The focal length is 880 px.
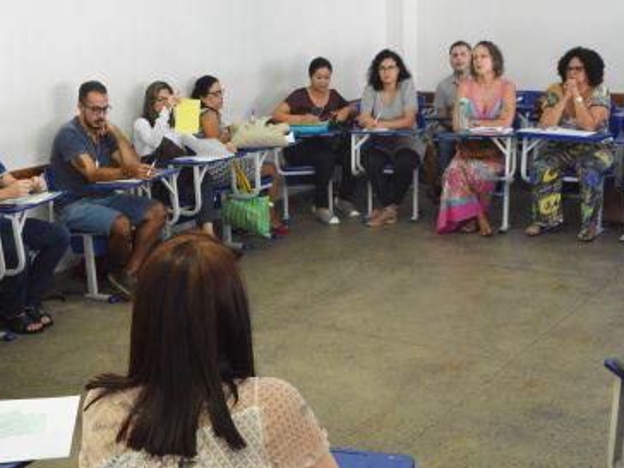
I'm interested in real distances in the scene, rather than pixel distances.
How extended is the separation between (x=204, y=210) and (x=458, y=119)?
1.99m

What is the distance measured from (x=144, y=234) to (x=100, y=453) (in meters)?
4.05

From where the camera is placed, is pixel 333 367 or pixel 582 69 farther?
pixel 582 69

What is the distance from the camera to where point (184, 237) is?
136 centimetres

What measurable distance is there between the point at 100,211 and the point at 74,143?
516mm

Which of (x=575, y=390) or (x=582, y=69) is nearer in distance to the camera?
(x=575, y=390)

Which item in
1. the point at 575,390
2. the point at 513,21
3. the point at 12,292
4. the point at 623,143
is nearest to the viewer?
the point at 575,390

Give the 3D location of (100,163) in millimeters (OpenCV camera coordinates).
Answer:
(-1319, -440, 5402)

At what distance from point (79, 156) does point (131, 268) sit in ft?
2.42

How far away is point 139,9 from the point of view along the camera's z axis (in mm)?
6069

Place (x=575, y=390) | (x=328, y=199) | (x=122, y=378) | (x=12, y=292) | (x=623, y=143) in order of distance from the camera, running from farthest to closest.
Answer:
(x=328, y=199) > (x=623, y=143) > (x=12, y=292) > (x=575, y=390) > (x=122, y=378)

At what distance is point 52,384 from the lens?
12.6 feet

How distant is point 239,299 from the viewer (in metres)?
1.32

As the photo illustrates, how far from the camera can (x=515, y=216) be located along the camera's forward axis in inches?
274

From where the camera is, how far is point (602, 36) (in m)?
7.80

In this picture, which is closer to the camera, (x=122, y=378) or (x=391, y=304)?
(x=122, y=378)

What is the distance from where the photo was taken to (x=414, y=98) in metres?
7.07

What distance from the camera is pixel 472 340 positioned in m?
4.32

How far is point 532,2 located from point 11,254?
17.8 feet

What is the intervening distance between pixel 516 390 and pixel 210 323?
270cm

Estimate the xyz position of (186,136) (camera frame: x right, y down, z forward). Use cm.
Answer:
(-85, -65, 588)

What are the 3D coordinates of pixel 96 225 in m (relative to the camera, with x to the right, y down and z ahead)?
(-1.24, -0.05, 5.00)

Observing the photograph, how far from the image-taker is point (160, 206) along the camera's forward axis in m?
5.34
